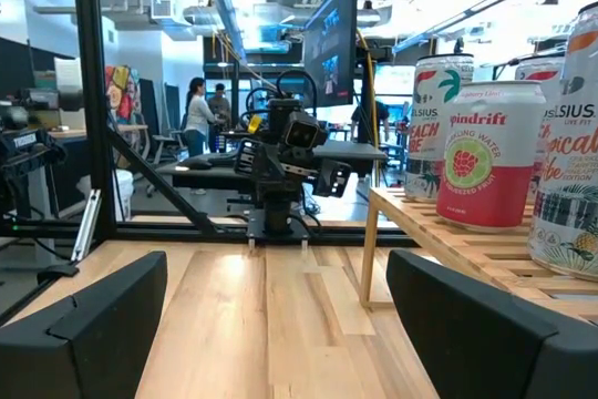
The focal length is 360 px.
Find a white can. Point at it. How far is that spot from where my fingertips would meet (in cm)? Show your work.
Where the fingertips would meet: at (281, 262), depth ~ 10.9 cm
White can: at (566, 243), depth ~ 21.4 cm
Ahead = object depth - fingertip depth = 21.4 - 10.9 = 10.5 cm
Right of the fingertips ~ 18.3 cm
Down from the fingertips ~ 0.6 cm
Distance = sqrt(ahead**2 + right**2 + down**2) = sqrt(10.5**2 + 18.3**2 + 0.6**2) = 21.1 cm
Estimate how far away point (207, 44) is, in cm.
533.1
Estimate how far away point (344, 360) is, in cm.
39.2
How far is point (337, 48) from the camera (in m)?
1.14
